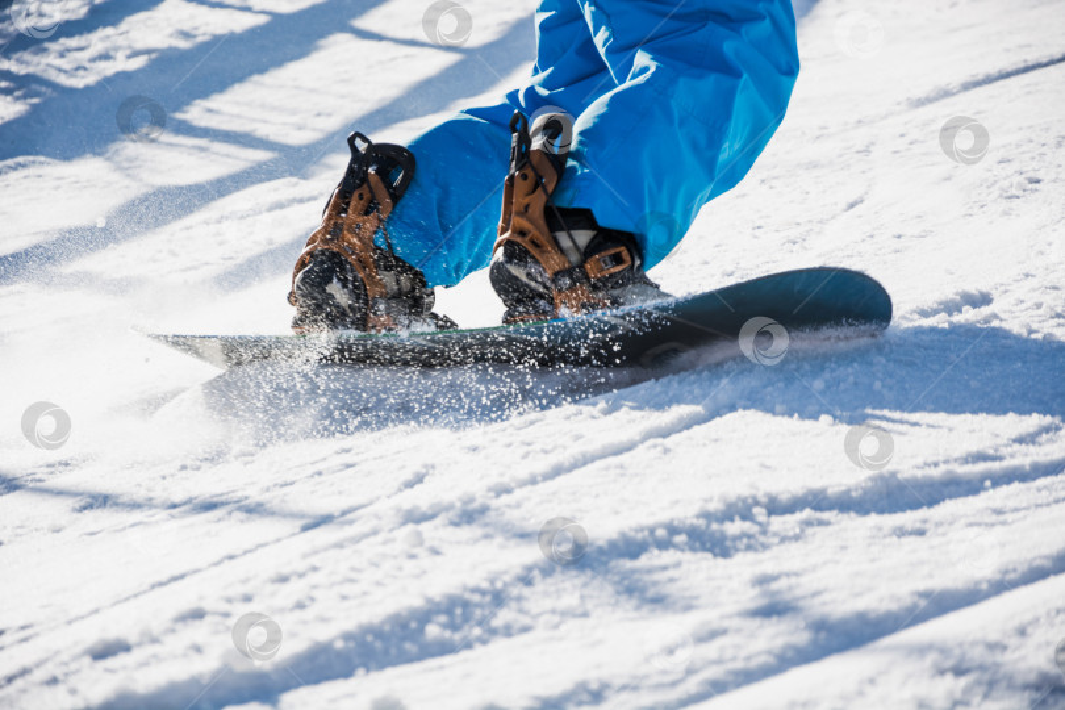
Input: Guess how far the snowboard at (591, 330) is from the lens. Measure in meters. Number only.
Output: 1.93
